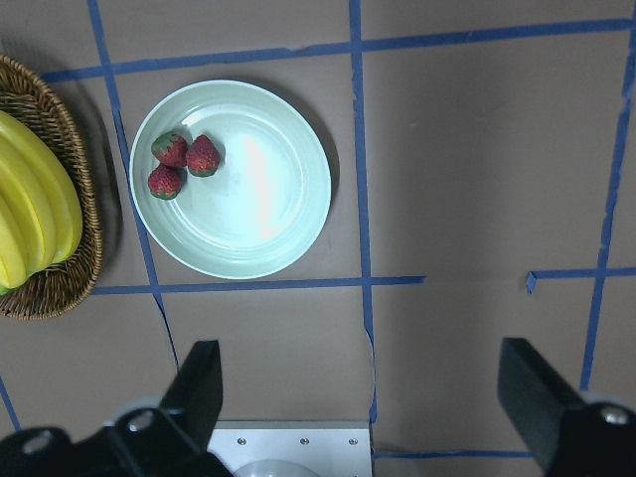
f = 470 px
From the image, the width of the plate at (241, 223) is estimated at 7.8 inches.
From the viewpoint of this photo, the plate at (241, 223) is 19.0 inches away.
